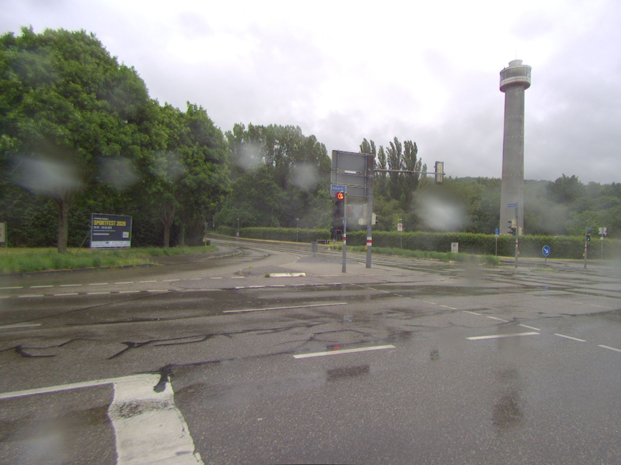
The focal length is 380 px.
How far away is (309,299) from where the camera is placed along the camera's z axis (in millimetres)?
8907

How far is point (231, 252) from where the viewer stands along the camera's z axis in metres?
29.4

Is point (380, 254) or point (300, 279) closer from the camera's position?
point (300, 279)

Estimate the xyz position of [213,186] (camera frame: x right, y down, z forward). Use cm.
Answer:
(-754, -348, 2994)

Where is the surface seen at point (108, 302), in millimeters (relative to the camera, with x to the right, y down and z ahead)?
(-14750, 4903, 28009)

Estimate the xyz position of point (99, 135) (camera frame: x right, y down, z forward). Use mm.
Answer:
(-10251, -4507, 18711)

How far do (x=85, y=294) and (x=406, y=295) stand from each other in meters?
8.00

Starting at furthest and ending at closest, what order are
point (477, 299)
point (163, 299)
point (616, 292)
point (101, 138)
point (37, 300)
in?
point (163, 299)
point (101, 138)
point (616, 292)
point (477, 299)
point (37, 300)

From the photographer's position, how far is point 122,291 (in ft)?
32.1

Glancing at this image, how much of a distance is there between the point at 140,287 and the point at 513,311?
365 inches

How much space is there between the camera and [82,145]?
2121 cm

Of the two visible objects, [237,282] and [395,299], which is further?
[237,282]

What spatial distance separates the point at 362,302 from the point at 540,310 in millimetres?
12940

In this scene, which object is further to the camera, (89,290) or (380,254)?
(380,254)

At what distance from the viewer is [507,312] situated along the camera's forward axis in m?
8.04

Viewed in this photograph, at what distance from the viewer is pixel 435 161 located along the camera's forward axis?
76.0 ft

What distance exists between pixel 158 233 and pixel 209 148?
54.2 feet

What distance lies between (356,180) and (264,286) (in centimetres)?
1129

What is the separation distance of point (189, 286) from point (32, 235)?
33252 millimetres

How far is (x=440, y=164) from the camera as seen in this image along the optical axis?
2303cm

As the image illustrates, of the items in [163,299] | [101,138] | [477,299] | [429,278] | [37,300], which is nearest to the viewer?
[37,300]

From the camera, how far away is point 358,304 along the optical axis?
2069 centimetres

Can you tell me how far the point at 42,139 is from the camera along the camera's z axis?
17321 millimetres
